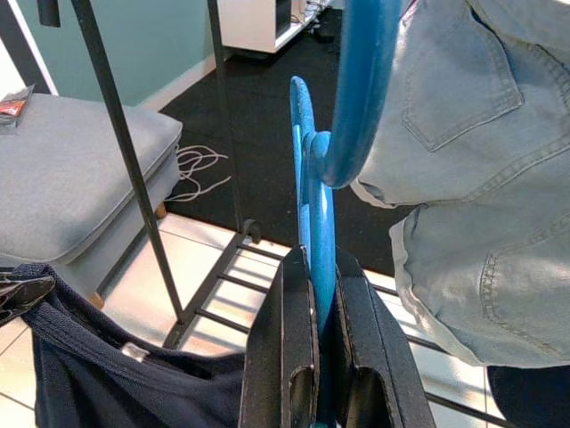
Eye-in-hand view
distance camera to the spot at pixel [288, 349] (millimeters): 66
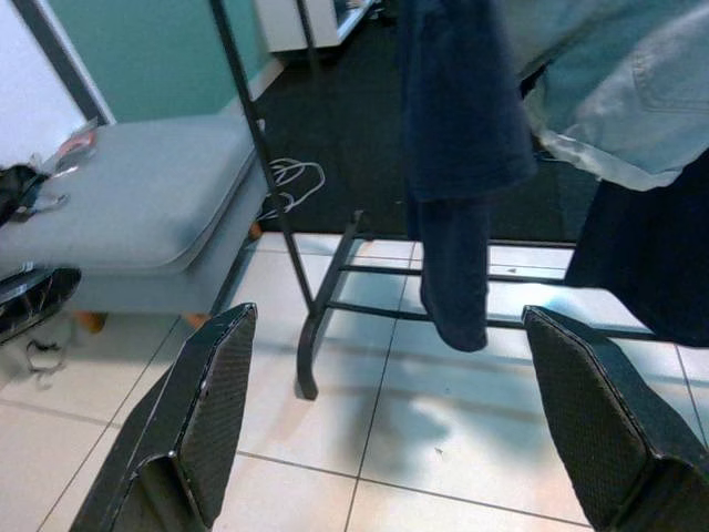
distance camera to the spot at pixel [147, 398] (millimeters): 76
